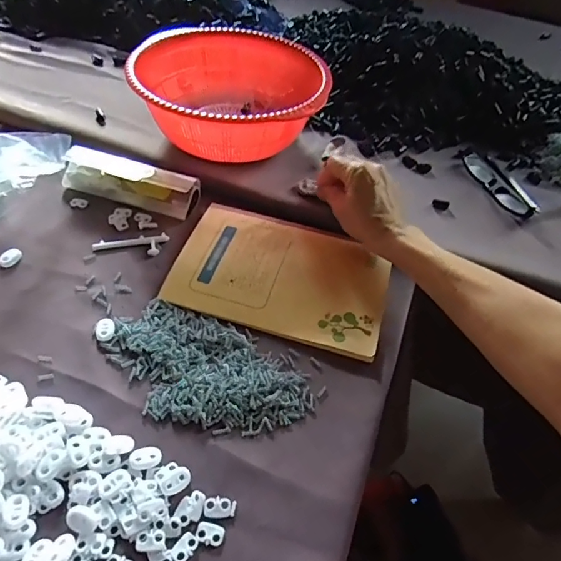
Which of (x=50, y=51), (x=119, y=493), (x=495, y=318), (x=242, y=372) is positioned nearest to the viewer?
(x=119, y=493)

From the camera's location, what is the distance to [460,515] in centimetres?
89.3

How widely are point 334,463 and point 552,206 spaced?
16.83 inches

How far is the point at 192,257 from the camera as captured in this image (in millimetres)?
484

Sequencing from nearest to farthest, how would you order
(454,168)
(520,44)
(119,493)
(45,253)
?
(119,493)
(45,253)
(454,168)
(520,44)

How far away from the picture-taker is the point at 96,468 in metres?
0.339

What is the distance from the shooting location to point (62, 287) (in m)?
0.454

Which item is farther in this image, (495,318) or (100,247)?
(100,247)

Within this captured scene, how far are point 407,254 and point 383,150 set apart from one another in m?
0.254

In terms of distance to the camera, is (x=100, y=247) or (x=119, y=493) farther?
(x=100, y=247)

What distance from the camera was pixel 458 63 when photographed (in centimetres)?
70.2

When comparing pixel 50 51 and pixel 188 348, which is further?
pixel 50 51

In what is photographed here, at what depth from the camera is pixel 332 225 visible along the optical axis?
0.514 metres

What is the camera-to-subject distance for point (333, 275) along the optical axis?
48.1cm

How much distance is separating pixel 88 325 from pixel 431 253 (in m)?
0.312

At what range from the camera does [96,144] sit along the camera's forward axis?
60.9cm

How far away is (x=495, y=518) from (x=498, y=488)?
0.051m

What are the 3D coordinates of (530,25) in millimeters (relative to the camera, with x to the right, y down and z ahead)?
(558, -568, 1062)

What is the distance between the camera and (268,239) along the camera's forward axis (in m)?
0.505

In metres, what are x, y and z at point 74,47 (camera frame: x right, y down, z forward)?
(-0.333, -0.376, 0.770)

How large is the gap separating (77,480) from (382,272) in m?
0.322

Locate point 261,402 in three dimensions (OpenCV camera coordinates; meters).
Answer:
(-0.015, 0.098, 0.385)

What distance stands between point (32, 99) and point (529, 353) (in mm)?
678
